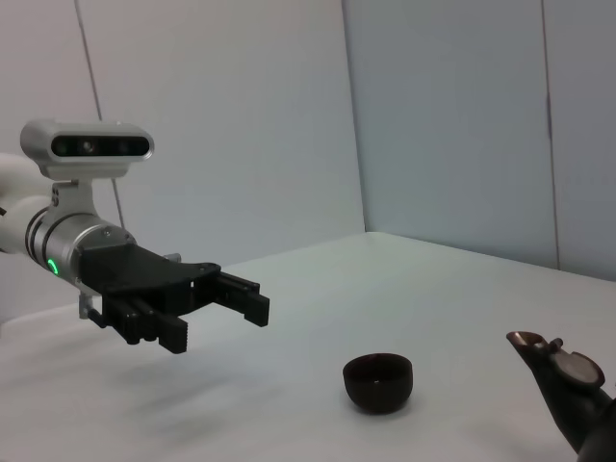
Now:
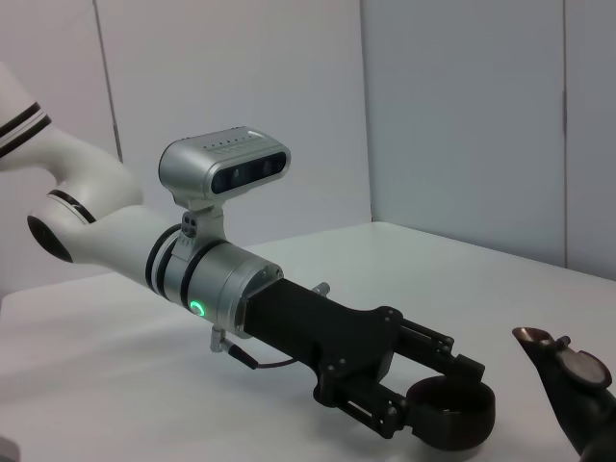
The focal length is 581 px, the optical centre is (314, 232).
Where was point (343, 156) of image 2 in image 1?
[334, 168]
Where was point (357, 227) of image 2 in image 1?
[352, 238]
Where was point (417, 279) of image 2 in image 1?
[413, 287]
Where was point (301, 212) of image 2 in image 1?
[296, 225]
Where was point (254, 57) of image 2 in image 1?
[242, 75]
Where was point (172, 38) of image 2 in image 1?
[161, 59]
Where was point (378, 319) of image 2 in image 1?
moved
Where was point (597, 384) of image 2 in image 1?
[590, 384]
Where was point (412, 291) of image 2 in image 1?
[408, 299]
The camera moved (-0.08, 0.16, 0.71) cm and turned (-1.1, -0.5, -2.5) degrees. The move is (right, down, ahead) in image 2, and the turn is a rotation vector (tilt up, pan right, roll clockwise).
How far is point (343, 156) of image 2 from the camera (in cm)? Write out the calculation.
In image 1: (334, 168)
Lens distortion: small
Without the rotation = (334, 168) rotated by (1.1, 0.5, 2.5) degrees = (342, 158)
Disparity in y = 158 − 156 = 2 px, too small to triangulate
Depth by eye ≈ 95.0 cm
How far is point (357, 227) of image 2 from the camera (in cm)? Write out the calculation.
In image 1: (352, 238)
Lens distortion: small
Without the rotation = (352, 238) rotated by (1.1, 0.5, 2.5) degrees = (357, 229)
Disparity in y = 229 − 227 = 2 px, too small to triangulate
Depth by eye ≈ 97.0 cm
